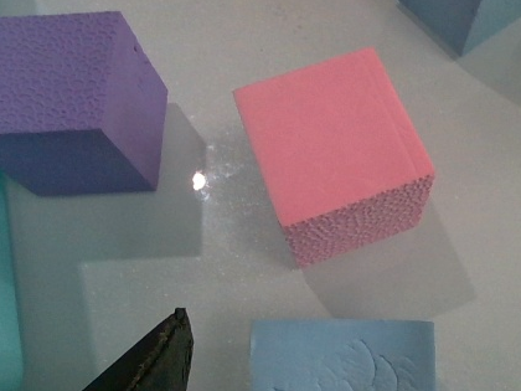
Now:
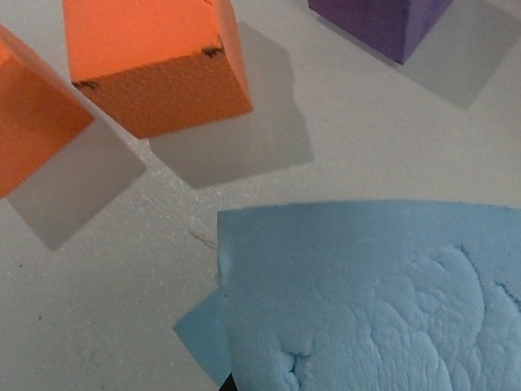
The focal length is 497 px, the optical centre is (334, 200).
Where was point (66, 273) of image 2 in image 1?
out of view
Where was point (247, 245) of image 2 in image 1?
moved
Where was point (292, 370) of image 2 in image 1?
moved
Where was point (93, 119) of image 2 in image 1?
out of view
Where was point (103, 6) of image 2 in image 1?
out of view
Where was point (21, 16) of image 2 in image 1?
out of view
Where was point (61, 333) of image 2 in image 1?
out of view
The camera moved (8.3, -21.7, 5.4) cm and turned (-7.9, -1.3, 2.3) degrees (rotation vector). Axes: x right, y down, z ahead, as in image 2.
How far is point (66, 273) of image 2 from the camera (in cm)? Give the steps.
Same point in image 1: out of view, so can't triangulate
Depth: about 22.8 cm
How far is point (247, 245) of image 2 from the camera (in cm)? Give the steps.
Same point in image 1: it moved, so can't triangulate
Depth: about 6.8 cm
